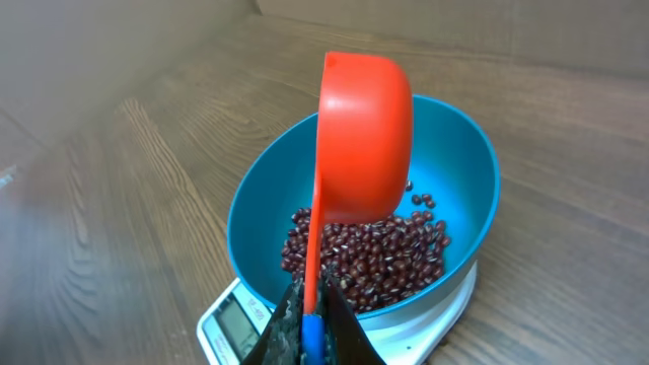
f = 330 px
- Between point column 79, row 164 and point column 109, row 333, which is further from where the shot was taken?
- Point column 79, row 164.
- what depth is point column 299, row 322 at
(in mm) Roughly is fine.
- 70 millimeters.
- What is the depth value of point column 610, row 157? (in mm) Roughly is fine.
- 259 millimeters.
